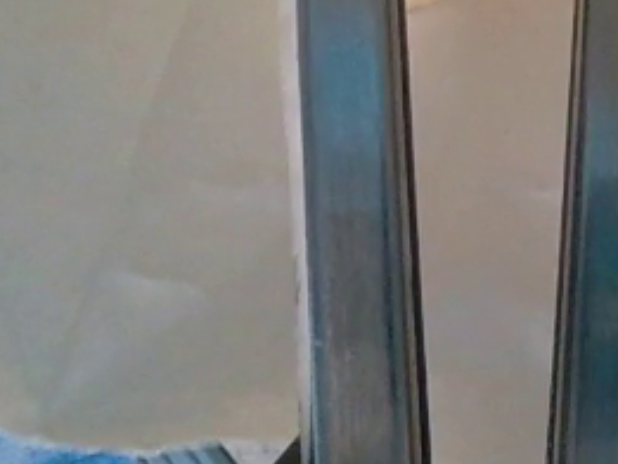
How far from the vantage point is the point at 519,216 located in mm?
263

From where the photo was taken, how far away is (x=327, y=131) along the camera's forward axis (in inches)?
3.14

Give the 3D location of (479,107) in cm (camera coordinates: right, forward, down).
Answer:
(4.7, 25.2, -3.4)

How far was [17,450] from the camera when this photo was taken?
67.0cm

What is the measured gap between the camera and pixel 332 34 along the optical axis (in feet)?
0.263

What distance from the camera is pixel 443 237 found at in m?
0.280

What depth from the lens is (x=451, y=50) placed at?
0.808 feet

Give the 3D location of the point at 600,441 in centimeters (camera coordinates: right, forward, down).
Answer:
(2.4, 7.6, 1.8)

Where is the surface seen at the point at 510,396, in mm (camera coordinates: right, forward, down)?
(65, 297, 53)

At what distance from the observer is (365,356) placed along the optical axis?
0.079 meters

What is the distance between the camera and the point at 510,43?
238 millimetres

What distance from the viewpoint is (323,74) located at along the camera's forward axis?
8.0 cm
